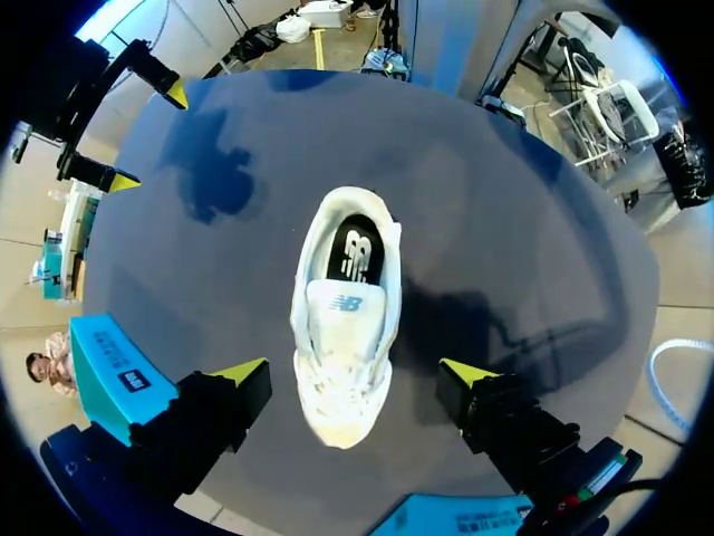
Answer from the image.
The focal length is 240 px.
Please check if the shoe's width goes beyond 11 cm. (Y/N)
N
